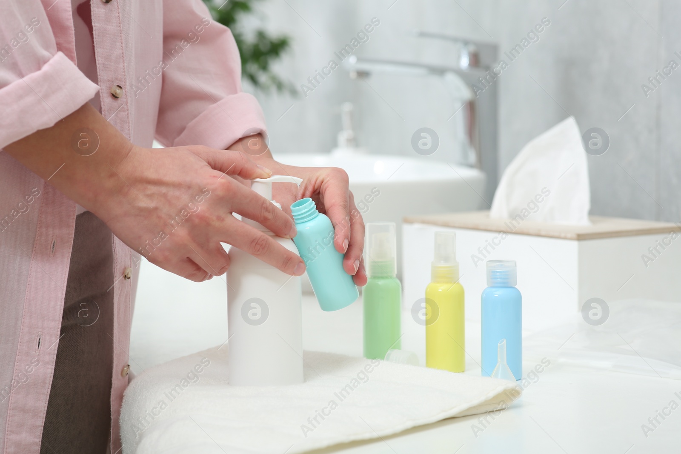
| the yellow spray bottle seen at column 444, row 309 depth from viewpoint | 92 centimeters. |
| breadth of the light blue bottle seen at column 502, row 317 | 4 centimeters. |
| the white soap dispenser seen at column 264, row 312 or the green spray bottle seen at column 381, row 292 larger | The white soap dispenser. |
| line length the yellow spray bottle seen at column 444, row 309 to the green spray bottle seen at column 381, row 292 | 7 centimeters. |
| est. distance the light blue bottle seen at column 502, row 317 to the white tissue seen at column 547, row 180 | 36 centimeters. |
